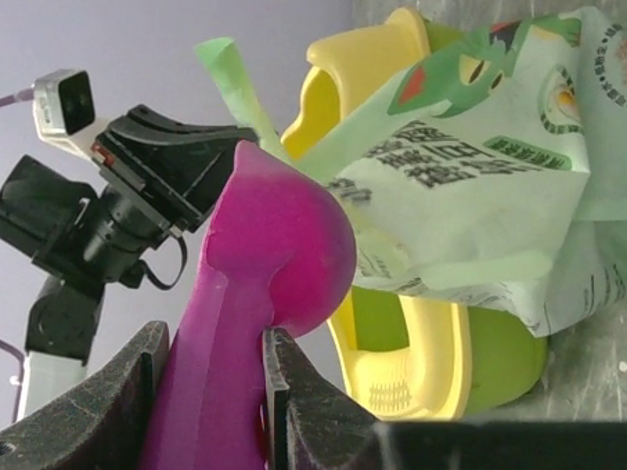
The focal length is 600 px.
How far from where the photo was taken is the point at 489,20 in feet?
1.83

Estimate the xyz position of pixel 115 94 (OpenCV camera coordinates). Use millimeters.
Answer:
(-317, -225, 937)

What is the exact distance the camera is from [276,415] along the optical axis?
93mm

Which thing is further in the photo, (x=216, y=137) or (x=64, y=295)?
(x=64, y=295)

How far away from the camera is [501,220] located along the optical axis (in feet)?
0.83

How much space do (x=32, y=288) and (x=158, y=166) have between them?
0.58m

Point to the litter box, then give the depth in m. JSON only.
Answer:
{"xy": [421, 355], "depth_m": 0.436}

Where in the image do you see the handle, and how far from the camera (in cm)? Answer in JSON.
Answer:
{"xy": [220, 383], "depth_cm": 11.7}

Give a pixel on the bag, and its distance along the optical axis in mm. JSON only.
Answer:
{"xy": [532, 162], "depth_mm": 264}

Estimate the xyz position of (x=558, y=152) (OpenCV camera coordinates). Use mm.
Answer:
(103, -35, 269)

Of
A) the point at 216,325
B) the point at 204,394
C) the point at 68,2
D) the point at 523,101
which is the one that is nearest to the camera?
the point at 204,394

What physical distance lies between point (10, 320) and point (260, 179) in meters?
0.86

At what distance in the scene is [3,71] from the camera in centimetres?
90.5

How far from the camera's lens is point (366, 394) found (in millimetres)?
600

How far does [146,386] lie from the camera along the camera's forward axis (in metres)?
0.11

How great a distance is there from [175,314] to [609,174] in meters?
0.74

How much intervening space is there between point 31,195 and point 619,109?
0.41 metres

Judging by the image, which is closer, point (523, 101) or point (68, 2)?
point (523, 101)

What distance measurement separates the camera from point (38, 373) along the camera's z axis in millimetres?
499

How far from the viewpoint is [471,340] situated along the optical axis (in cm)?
41.6
